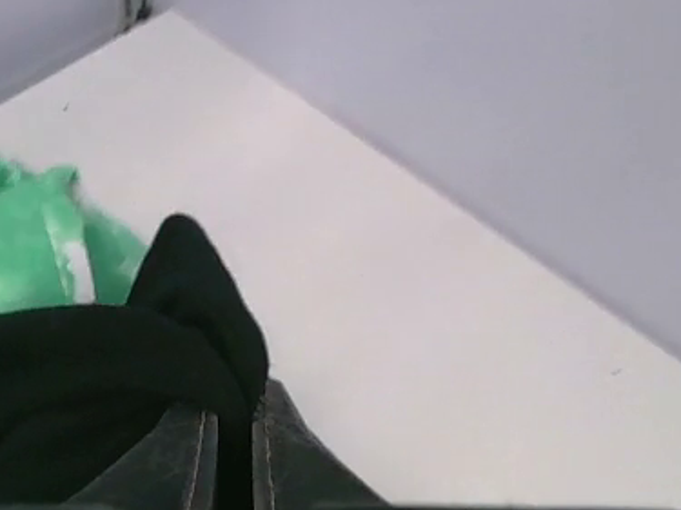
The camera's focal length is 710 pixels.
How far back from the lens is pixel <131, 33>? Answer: 82 centimeters
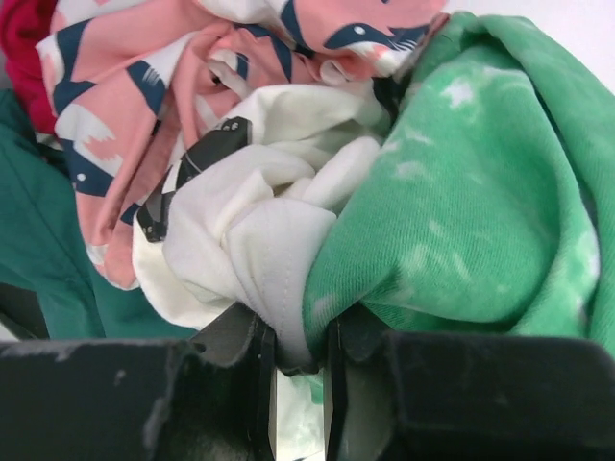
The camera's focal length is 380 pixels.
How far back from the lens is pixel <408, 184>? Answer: 10 centimeters
